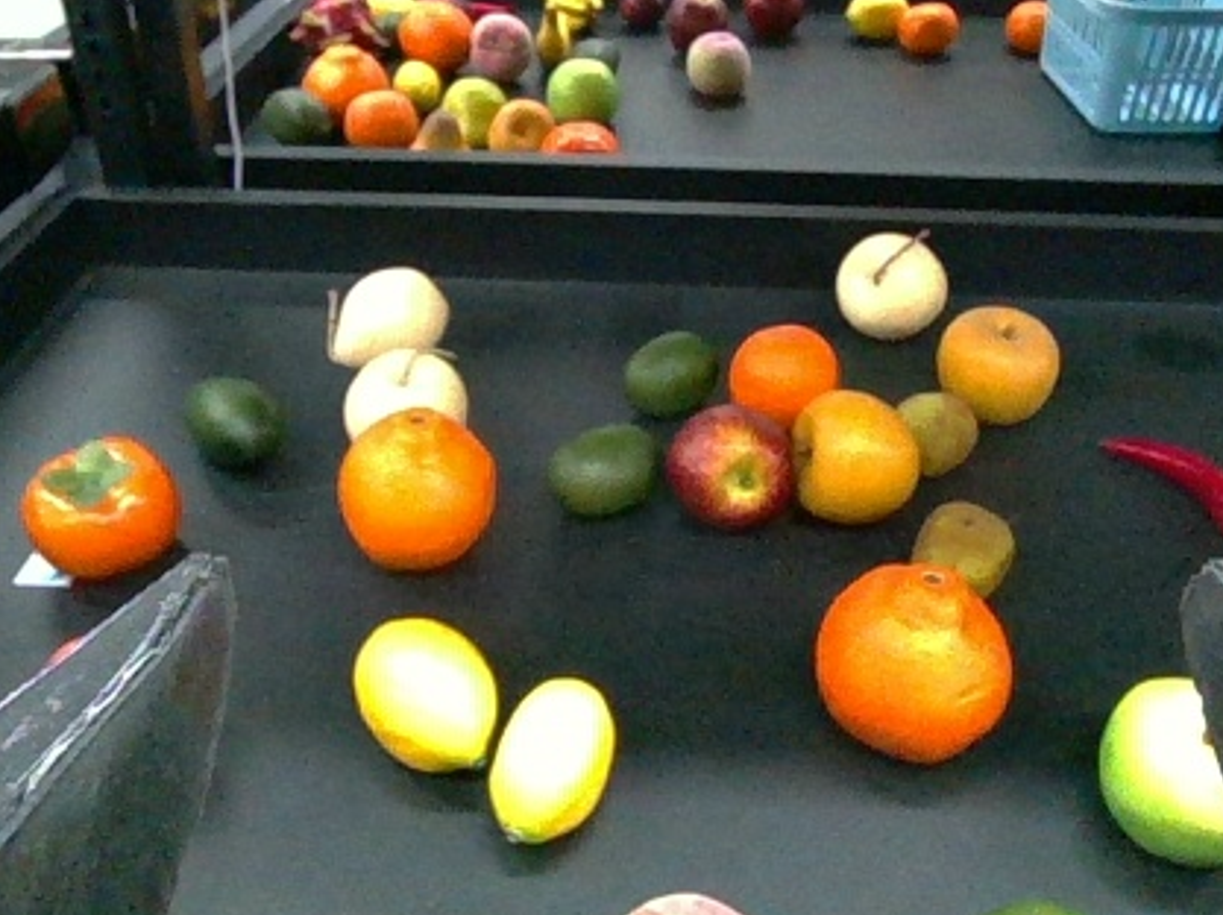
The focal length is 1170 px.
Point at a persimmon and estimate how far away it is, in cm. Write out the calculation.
Pixel: (101, 508)
Endpoints: (76, 447), (127, 572)
Apparent span = sqrt((127 - 76)**2 + (572 - 447)**2) = 135 px
Real span ~ 8.4 cm
Distance = focal length * real span / apparent span = 1170 * 8.4 / 135 = 72.8 cm
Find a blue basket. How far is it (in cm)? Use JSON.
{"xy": [1162, 30], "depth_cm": 145.2}
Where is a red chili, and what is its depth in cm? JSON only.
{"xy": [1206, 494], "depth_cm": 79.4}
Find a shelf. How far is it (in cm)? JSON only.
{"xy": [810, 884], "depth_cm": 56.1}
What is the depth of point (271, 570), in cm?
75.0
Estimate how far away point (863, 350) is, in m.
0.999
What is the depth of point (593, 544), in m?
0.771
